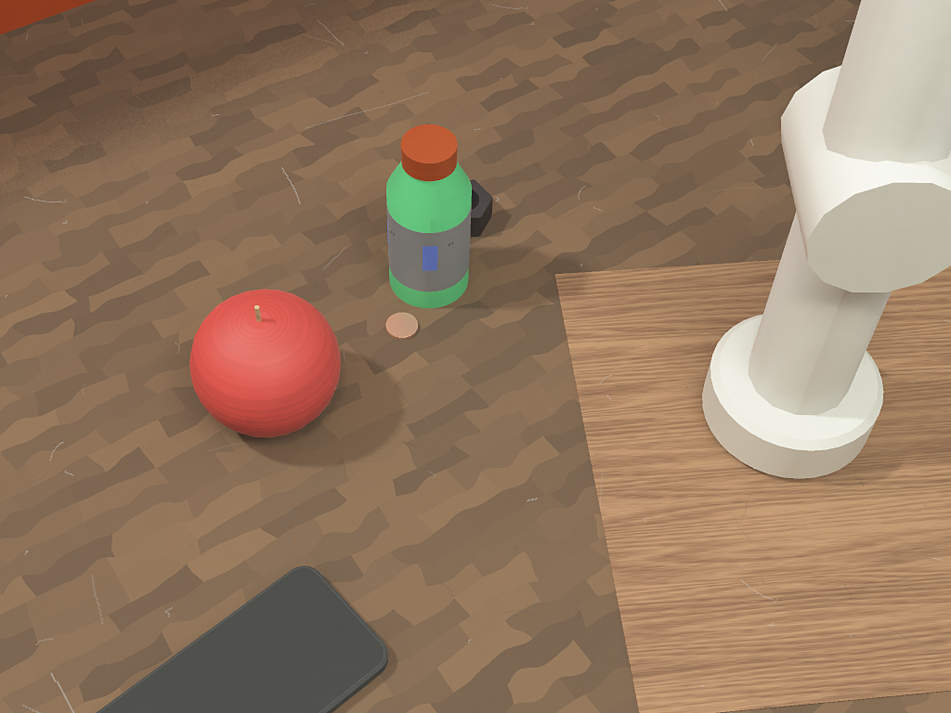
What's the distance to the bottle @ (428, 219) from the camera position? (in millimeters) Return JSON. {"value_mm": 705}
Give me the depth of the coin @ (401, 325). (in millimeters) Return JSON. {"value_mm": 753}
Next, the distance between pixel (765, 274) and the bottle @ (428, 219). (in millimeters) Return JSON. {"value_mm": 218}
i need the depth for pixel (205, 304)
(in millimeters) Return JSON. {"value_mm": 761}
Distance of pixel (765, 274) from the lens? (in millimeters) Return JSON. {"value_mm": 787}
Give me the range from the camera to pixel (224, 143). (in millimeters) Return JSON. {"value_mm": 843}
Tell me how far into the scene pixel (234, 701) sits, measured from the camera. (in millimeters) Return JSON. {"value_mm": 606}
Which has the larger distance to the camera, pixel (288, 673) or pixel (504, 181)? Return JSON. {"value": "pixel (504, 181)"}
